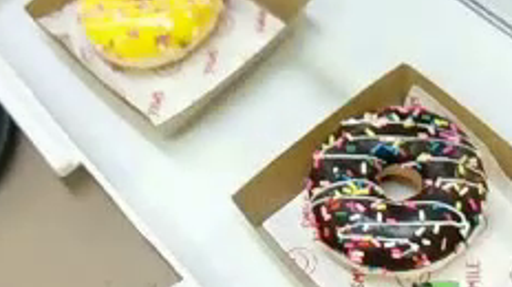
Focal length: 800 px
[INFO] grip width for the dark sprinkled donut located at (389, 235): 3.6 in
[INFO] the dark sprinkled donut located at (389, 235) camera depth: 15.2 in
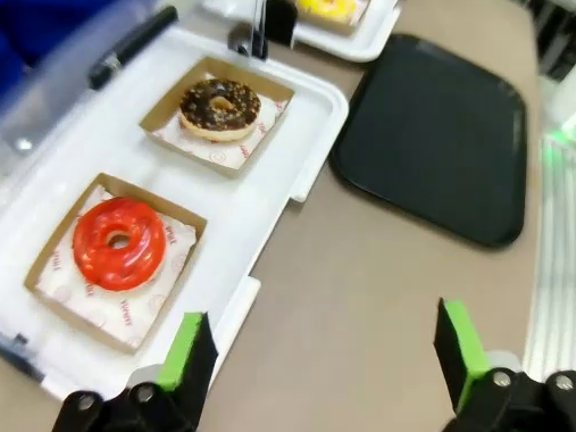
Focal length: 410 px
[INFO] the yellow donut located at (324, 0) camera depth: 24.0 in
